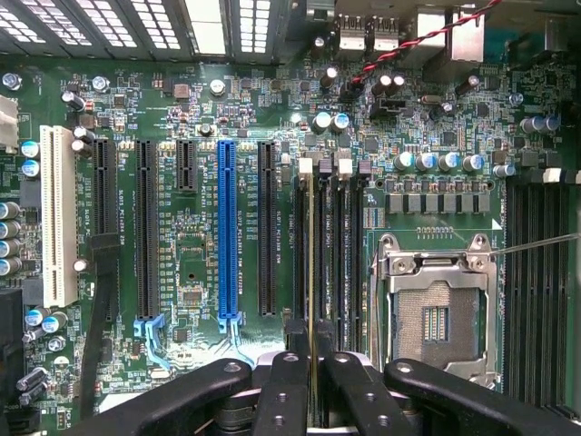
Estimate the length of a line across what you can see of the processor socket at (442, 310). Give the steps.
True size ≈ 7.3 cm
Edge pixels: (377, 310), (497, 311)
Size in the image = √((497 − 377)² + (311 − 310)²) = 120 px
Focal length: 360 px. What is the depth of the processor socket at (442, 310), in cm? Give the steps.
Depth = focal length × true size ÷ size in the image = 360 × 7.3 ÷ 120 = 21.9 cm
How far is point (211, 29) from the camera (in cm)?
15.8
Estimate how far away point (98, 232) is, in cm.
17.8
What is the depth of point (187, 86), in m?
0.189
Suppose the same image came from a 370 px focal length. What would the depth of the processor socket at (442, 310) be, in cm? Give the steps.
Depth = focal length × true size ÷ size in the image = 370 × 7.3 ÷ 120 = 22.5 cm
